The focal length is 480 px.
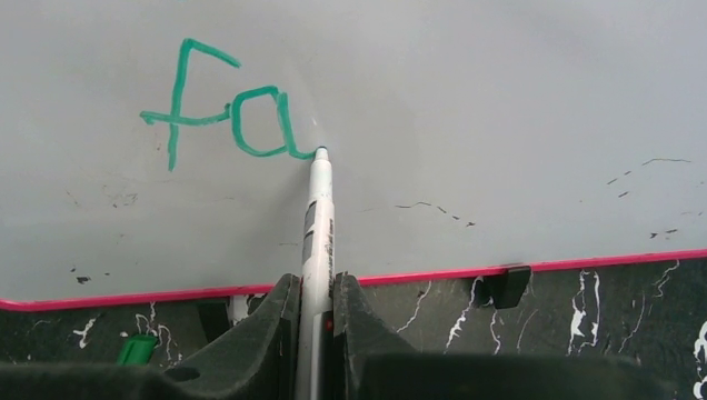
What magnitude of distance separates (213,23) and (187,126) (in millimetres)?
39

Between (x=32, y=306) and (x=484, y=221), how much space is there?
0.217m

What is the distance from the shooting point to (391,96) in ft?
0.575

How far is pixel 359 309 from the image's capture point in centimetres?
11.2

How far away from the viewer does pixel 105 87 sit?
0.156 m

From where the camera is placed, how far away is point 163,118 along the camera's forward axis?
0.167 meters

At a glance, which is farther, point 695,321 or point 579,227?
point 695,321

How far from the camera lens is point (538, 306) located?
0.286 m

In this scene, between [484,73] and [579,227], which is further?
[579,227]

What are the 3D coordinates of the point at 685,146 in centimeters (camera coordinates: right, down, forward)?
(14.6, -2.4, 21.6)

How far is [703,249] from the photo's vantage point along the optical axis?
0.896 ft

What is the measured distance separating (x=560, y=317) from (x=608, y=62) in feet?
0.540

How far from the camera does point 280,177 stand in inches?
7.59

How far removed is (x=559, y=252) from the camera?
0.255 metres

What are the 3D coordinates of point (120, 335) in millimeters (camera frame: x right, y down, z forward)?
(-122, 71, 246)

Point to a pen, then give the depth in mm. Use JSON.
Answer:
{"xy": [320, 208], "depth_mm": 158}

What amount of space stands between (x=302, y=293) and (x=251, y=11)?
8.5 cm

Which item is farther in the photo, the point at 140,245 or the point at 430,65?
the point at 140,245
